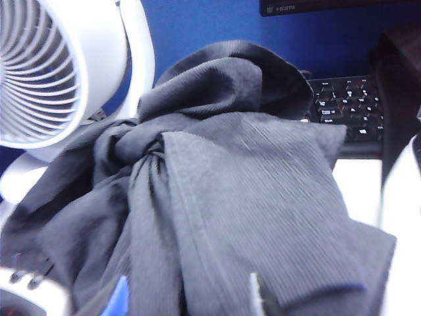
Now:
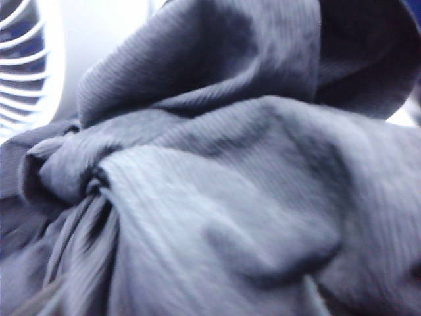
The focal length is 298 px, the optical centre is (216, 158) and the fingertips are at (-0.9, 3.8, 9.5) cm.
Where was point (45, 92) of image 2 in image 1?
[74, 109]
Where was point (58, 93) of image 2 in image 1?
[83, 109]
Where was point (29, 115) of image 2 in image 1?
[62, 124]
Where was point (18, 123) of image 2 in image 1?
[52, 130]
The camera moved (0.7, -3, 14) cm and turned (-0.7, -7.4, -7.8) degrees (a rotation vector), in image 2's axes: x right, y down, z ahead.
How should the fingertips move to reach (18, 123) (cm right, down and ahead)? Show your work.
Match in image 1: (52, 130)
Lens distortion: small
Corrected for the turn = (52, 130) rotated by (0.7, 7.4, 7.8) degrees = (104, 110)
Shift in x = 104 - 18 = 86 px
Pixels from centre = 104 - 216 = -112 px
Depth = (focal length × move right - pixels from centre × move ahead) / shift = (298 × 0.7 - (-112) × 14) / 86 = (208.6 - (-1568)) / 86 = 1776.6 / 86 = 20.7 cm
Right of the camera ≈ -13.6 cm
Down from the camera ≈ -2.4 cm
Offset = (right, down, depth) - fingertips = (-13.6, -2.4, 20.7) - (-0.9, 3.8, 9.5) = (-12.7, -6.2, 11.2) cm
Would closing now pinch that exact spot? no
